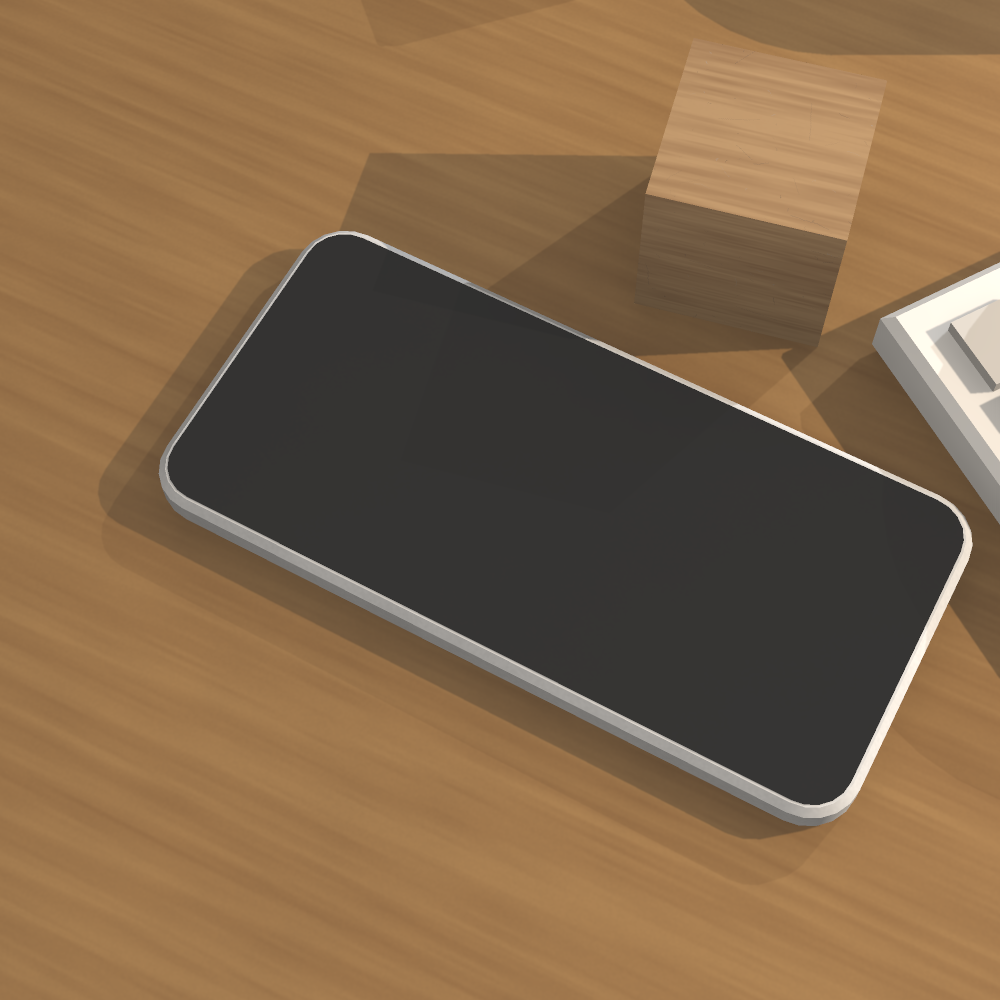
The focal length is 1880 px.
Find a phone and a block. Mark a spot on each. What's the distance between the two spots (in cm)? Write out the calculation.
Phone: pixel (574, 522), depth ≈ 36.5 cm
Block: pixel (755, 190), depth ≈ 36.1 cm
Offset in the image plane ≈ 7.3 cm
Depth offset = 36.5 - 36.1 = 0.4 cm
Total distance = sqrt(offset in the image plane^2 + depth offset^2) = sqrt(7.3^2 + 0.4^2) = 7.3 cm
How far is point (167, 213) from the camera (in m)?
0.408
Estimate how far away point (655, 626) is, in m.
0.355
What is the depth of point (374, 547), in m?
0.363
